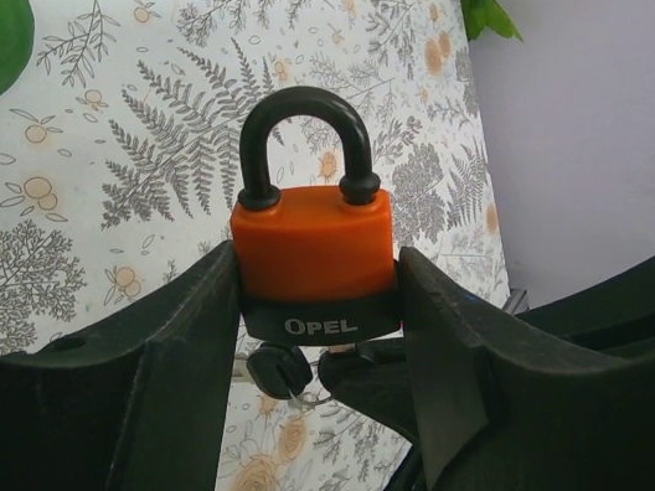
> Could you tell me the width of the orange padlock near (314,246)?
~4.1cm
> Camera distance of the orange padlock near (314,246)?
~12.0cm
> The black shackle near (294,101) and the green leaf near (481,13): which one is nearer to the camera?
the black shackle
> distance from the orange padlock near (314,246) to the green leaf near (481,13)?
~57.1cm
